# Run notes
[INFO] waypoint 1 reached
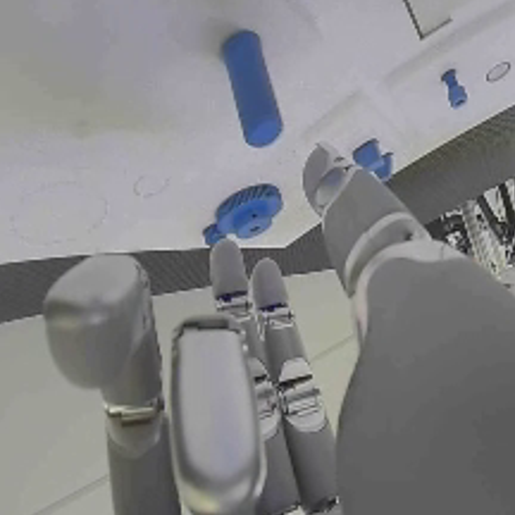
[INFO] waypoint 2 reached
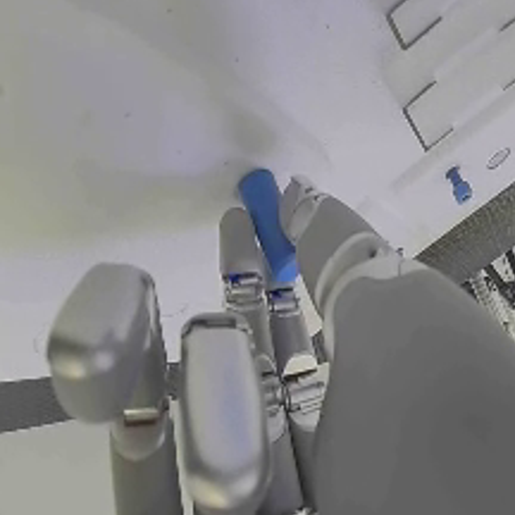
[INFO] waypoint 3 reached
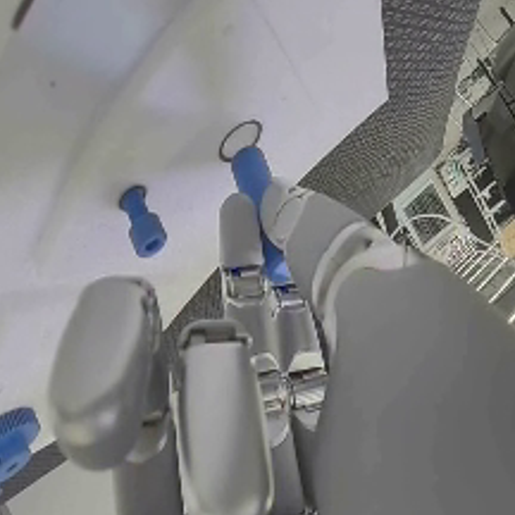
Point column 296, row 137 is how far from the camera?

Roughly 7.2 inches.

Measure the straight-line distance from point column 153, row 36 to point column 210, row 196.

About 3.6 inches.

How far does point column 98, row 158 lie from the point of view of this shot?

Point column 98, row 158 sits about 4.2 inches away.

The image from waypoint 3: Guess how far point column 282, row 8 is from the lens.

I'd estimate 4.2 inches.

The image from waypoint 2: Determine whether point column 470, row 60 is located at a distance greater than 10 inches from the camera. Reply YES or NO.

NO

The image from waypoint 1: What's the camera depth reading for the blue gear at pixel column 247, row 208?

11.1 inches, roughly.

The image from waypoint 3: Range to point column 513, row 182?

About 77.1 inches.

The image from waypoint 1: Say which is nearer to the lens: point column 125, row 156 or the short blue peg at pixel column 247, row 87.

It looks like the short blue peg at pixel column 247, row 87 is nearer.

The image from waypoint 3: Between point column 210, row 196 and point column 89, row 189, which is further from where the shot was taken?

I think point column 210, row 196.

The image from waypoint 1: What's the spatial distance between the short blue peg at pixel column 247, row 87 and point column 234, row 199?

Somewhere around 6.0 inches.

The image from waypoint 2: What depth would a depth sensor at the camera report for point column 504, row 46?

It's about 4.0 inches away.

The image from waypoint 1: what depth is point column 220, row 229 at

Estimated at 11.7 inches.

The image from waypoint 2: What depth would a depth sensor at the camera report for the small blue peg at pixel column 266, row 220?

Somewhere near 5.3 inches.

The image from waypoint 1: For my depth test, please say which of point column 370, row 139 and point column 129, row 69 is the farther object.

Point column 370, row 139 is the farther one.

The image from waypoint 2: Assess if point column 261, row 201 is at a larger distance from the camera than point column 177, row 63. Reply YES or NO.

YES

